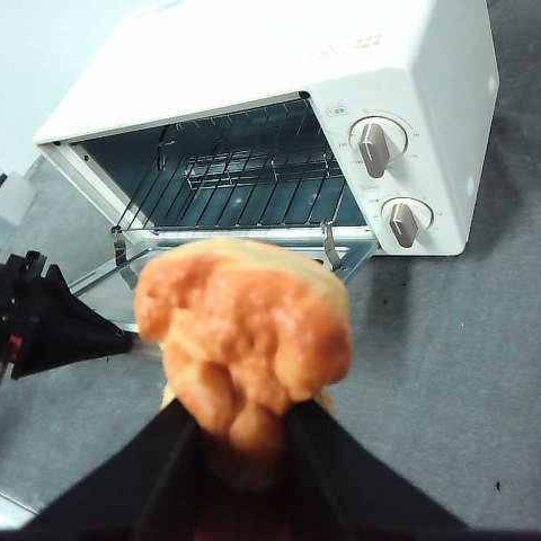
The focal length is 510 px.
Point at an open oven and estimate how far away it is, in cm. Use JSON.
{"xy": [411, 79], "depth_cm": 28.5}
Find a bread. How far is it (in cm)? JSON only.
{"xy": [248, 327], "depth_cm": 9.4}
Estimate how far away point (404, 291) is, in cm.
42.9
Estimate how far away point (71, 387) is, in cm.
55.9
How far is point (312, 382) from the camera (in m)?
0.092
